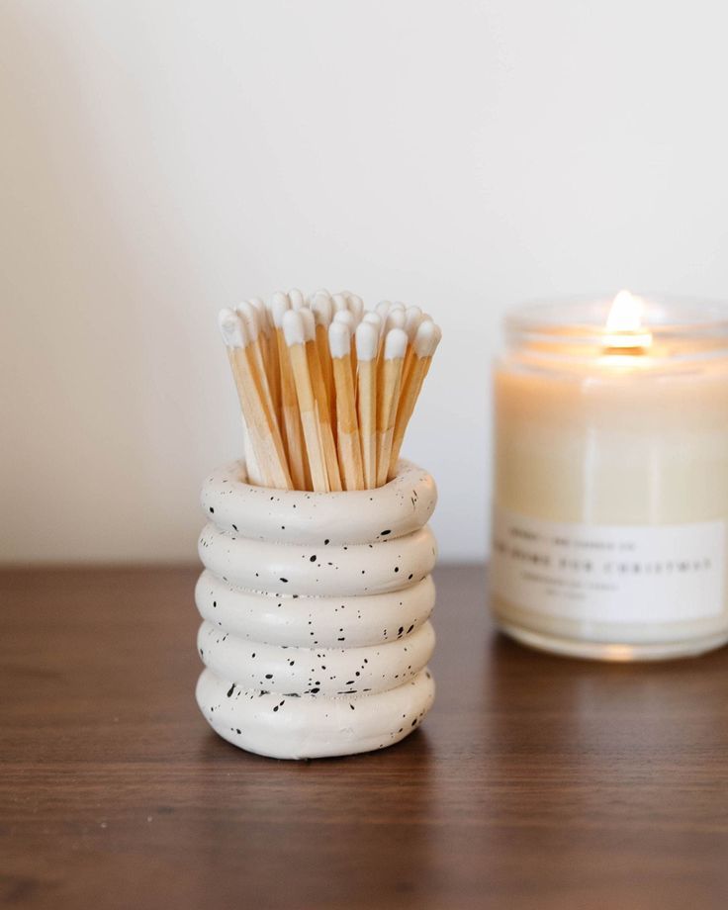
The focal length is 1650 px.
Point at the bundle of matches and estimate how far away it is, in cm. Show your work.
Pixel: (325, 386)
Edge pixels: (278, 487), (363, 305)
Span in the image = √((363 − 278)² + (487 − 305)²) = 201 px
Physical span ≈ 4.3 cm
Distance = focal length × physical span / span in the image = 1650 × 4.3 / 201 = 35.3 cm
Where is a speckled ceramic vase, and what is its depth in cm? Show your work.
Pixel: (317, 615)
Edge pixels: (302, 758), (328, 494)
Span in the image = √((328 − 302)² + (758 − 494)²) = 265 px
Physical span ≈ 5.7 cm
Distance = focal length × physical span / span in the image = 1650 × 5.7 / 265 = 35.5 cm
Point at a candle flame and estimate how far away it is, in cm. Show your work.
Pixel: (626, 323)
Edge pixels: (624, 291), (629, 350)
Span in the image = √((629 − 624)² + (350 − 291)²) = 59 px
Physical span ≈ 1.5 cm
Distance = focal length × physical span / span in the image = 1650 × 1.5 / 59 = 41.9 cm
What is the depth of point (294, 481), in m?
0.364
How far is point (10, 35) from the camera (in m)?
0.466
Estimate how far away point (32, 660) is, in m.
0.410
